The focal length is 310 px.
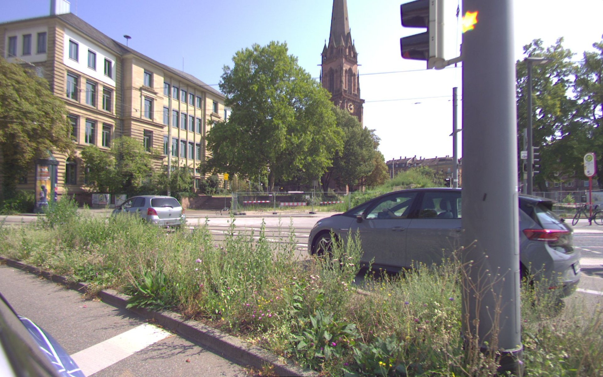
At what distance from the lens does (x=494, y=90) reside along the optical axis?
6.74 ft

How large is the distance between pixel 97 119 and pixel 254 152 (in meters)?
19.4

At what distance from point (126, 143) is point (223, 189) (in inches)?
1025

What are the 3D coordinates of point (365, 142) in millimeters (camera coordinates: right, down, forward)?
(11396, -7273, 52153)

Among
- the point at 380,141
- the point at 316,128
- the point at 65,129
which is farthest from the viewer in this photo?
the point at 380,141

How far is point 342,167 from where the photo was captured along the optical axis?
46.7m

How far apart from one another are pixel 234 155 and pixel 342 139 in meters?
16.8

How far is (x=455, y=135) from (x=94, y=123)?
39203mm

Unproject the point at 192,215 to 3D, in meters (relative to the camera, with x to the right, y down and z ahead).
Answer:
(-4.07, 1.05, 12.25)

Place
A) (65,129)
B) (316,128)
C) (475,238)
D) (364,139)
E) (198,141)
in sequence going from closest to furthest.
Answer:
(475,238), (65,129), (316,128), (364,139), (198,141)

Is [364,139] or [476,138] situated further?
[364,139]

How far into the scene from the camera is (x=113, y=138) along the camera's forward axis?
4042 centimetres

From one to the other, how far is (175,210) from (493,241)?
33.9ft

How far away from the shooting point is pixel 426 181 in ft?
154

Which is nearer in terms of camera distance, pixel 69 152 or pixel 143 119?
pixel 69 152

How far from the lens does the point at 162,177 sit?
1299 inches

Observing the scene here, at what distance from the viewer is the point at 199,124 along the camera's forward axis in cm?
5442

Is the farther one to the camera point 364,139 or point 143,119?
point 364,139

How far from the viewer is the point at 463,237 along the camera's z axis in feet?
13.7

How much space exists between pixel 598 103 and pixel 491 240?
49.1 meters

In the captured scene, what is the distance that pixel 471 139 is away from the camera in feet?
7.46

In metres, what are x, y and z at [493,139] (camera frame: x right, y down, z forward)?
(1.29, -0.31, 2.05)

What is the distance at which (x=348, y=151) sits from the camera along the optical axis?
48.4 meters
